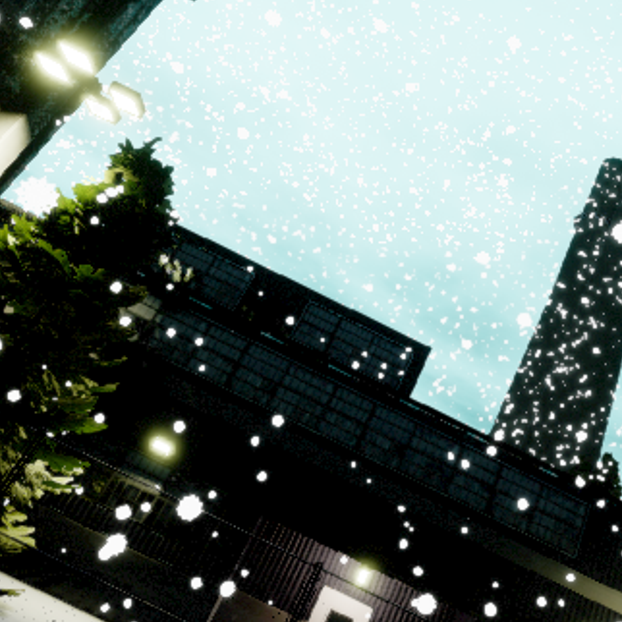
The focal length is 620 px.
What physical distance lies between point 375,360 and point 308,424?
14.9 feet

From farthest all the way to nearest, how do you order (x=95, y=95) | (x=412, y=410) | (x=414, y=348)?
1. (x=414, y=348)
2. (x=412, y=410)
3. (x=95, y=95)

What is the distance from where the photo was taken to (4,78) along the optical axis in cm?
1519

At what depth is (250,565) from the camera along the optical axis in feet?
57.9

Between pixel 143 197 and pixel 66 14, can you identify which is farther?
pixel 66 14

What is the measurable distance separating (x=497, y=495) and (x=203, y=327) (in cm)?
929

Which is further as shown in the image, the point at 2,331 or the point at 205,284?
the point at 205,284

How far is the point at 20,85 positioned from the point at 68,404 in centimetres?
787

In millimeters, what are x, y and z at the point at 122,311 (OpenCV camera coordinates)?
(-4935, -2, 17946)

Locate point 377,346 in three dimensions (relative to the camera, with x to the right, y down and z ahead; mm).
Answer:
(2375, 1206, 20911)

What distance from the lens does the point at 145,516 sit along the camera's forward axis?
53.4 feet

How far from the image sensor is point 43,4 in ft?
49.4

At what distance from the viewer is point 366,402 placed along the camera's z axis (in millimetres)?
17257

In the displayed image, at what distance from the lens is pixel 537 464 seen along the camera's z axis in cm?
1649

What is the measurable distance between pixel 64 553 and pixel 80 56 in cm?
1121

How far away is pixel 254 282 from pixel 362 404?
6367 millimetres

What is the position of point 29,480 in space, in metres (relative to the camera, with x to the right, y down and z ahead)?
(-5.27, 3.24, 13.21)

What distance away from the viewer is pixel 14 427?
502 inches

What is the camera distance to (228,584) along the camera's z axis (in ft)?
26.3

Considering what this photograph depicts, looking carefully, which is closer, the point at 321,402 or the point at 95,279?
the point at 95,279

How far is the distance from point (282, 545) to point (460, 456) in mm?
5512

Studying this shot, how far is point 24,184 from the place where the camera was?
3012 mm

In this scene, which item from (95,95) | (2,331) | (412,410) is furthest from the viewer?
(412,410)
